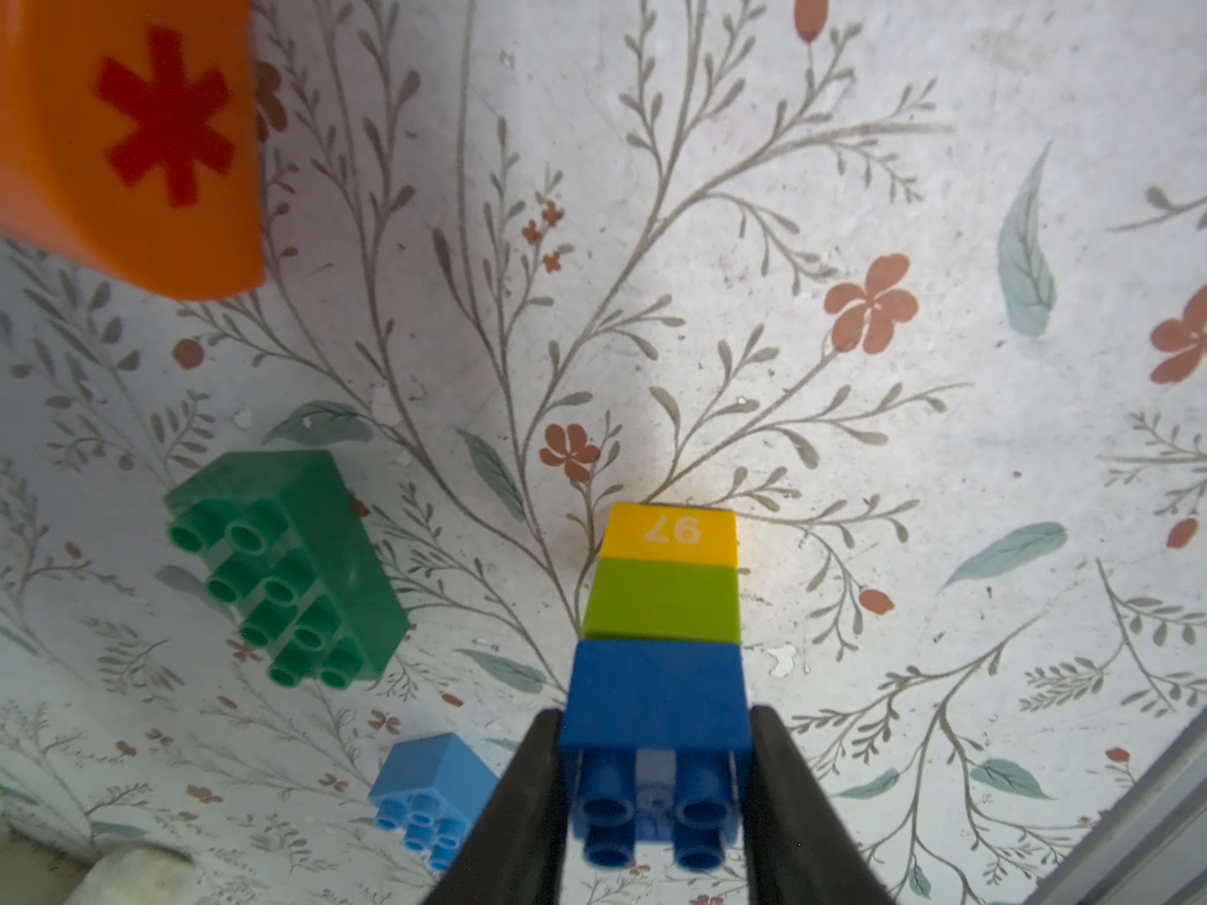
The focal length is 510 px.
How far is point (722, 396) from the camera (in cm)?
11.0
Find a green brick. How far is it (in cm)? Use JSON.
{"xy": [262, 513], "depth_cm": 11.7}
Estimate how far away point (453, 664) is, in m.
0.164
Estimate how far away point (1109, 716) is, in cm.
14.9
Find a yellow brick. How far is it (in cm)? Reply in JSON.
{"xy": [651, 532], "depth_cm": 11.8}
